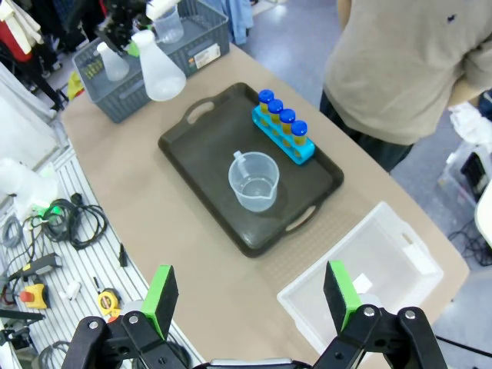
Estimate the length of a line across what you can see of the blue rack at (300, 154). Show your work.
Real size ~ 17.5 cm
Opposite edges: (256, 106), (309, 157)
Apparent size = sqrt((309 - 256)**2 + (157 - 106)**2) = 74 px
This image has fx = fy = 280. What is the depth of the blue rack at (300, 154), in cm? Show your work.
Depth = focal length * real size / apparent size = 280 * 17.5 / 74 = 66.2 cm
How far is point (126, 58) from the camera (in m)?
0.852
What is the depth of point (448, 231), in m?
1.388
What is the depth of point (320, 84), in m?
1.857
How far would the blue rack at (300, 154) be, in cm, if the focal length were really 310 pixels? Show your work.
Depth = focal length * real size / apparent size = 310 * 17.5 / 74 = 73.3 cm
